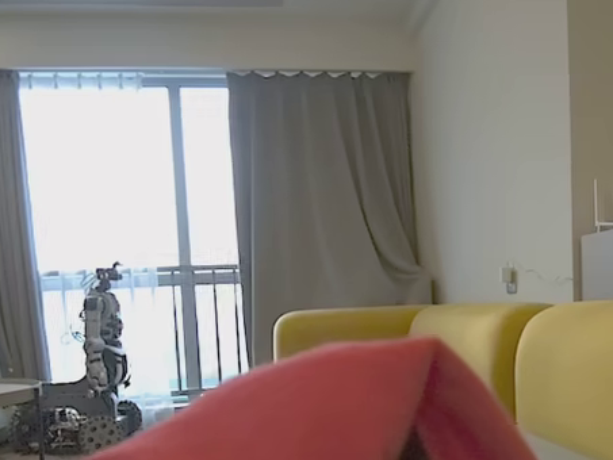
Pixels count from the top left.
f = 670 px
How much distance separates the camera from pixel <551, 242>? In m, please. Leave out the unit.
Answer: 2.224
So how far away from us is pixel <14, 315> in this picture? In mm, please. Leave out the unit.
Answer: 3721
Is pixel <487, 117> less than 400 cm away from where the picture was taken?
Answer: yep
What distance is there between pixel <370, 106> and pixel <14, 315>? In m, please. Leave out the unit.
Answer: 2.345
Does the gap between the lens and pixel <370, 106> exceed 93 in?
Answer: yep
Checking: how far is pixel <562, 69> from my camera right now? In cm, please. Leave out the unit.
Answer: 220.5
